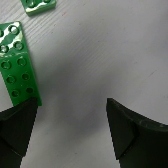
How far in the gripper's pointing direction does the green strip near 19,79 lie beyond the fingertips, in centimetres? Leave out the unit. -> 1.7
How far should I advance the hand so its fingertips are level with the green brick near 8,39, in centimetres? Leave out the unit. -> 4.5
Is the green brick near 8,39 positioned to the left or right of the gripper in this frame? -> left
